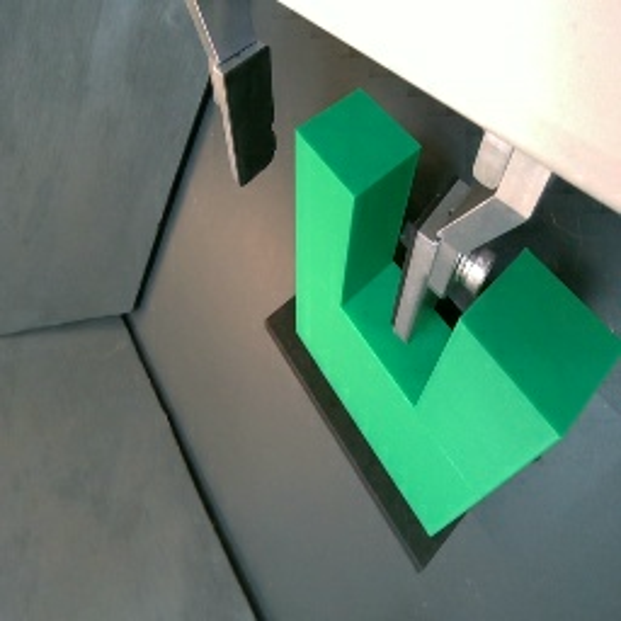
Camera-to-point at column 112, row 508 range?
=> 302mm
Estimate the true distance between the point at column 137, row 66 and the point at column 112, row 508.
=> 257mm
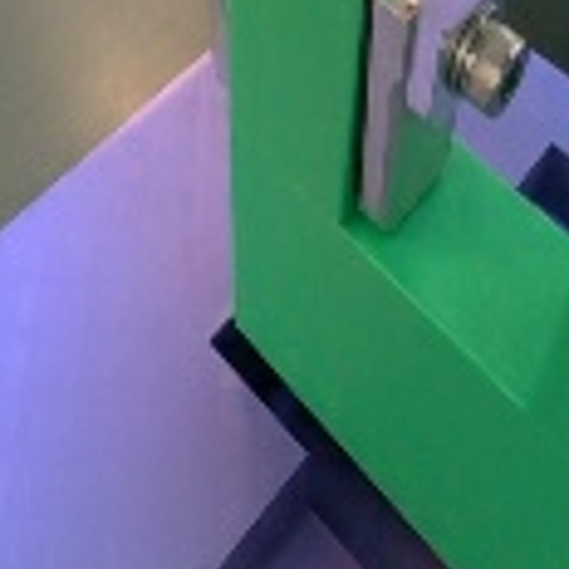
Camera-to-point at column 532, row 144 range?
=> 230mm
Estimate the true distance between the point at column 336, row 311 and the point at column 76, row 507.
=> 71mm
